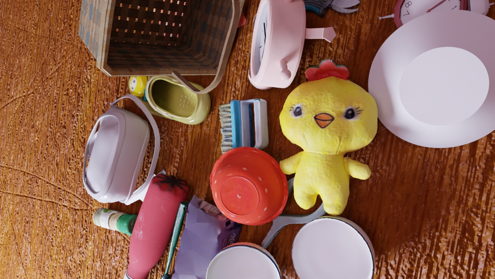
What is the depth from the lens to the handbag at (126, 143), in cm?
72.2
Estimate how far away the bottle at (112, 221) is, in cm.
73.7
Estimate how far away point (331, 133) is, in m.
0.452
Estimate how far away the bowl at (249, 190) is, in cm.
54.2
